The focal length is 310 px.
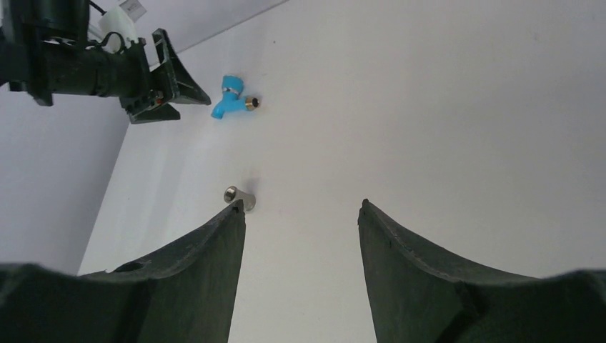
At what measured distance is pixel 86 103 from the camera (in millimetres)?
772

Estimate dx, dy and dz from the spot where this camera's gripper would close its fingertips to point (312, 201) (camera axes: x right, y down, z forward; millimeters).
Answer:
(11, 23, 267)

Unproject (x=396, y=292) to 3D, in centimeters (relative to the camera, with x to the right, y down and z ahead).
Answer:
(2.6, 3.5, 9.0)

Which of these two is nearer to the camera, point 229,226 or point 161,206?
point 229,226

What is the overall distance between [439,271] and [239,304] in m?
0.398

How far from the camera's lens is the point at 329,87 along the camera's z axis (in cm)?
47.6

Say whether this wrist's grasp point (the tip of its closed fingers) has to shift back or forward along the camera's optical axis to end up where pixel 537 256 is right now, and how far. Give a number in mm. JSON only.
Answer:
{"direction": "forward", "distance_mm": 122}

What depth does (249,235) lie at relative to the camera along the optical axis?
45.3 centimetres

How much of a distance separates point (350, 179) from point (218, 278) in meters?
0.312

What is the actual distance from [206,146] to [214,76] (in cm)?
17.9

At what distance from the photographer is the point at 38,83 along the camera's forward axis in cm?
32.3

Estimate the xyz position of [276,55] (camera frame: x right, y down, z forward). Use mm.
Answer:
(-55, -218, 577)

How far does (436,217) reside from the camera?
32.7 cm

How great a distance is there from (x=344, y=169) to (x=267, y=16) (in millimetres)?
423

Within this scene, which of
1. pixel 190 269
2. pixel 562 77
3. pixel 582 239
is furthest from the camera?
pixel 562 77

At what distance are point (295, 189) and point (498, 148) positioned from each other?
252 mm

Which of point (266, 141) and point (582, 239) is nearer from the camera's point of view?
point (582, 239)

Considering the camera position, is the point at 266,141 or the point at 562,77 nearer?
the point at 562,77

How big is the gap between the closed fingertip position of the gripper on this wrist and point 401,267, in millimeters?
71

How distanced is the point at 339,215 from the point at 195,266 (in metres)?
0.319

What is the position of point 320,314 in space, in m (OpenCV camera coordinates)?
(0.017, 0.165, 0.354)

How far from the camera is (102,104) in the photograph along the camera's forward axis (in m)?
0.804

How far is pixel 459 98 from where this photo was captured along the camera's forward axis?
1.186 feet

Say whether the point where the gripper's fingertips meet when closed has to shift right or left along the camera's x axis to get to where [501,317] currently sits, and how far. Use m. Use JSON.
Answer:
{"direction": "right", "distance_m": 0.032}

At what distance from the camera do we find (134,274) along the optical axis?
0.214 ft

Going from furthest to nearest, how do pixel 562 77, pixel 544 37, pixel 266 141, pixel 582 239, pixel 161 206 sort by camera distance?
pixel 161 206 > pixel 266 141 > pixel 544 37 > pixel 562 77 > pixel 582 239

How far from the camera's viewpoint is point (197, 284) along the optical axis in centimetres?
8.1
